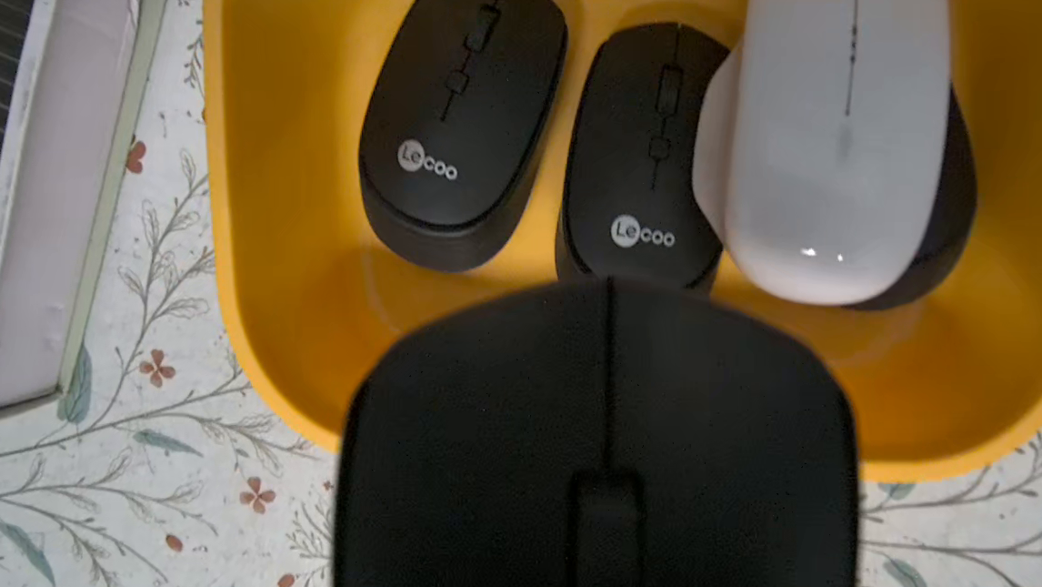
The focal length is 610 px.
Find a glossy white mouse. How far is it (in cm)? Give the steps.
Pixel: (836, 112)
Opposite edges: (737, 84), (946, 137)
Apparent size = √((946 - 737)² + (137 - 84)²) = 216 px
True size ≈ 5.8 cm
Depth = focal length · true size / apparent size = 610 · 5.8 / 216 = 16.4 cm
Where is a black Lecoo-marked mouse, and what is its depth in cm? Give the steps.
Pixel: (461, 121)
Opposite edges: (371, 92), (541, 137)
Apparent size = √((541 - 371)² + (137 - 92)²) = 176 px
True size ≈ 5.8 cm
Depth = focal length · true size / apparent size = 610 · 5.8 / 176 = 20.1 cm
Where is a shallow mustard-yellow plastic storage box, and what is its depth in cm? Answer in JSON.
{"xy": [986, 406], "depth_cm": 18.7}
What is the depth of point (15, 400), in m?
0.230
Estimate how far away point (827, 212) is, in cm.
16.9
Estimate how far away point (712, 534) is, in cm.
6.3
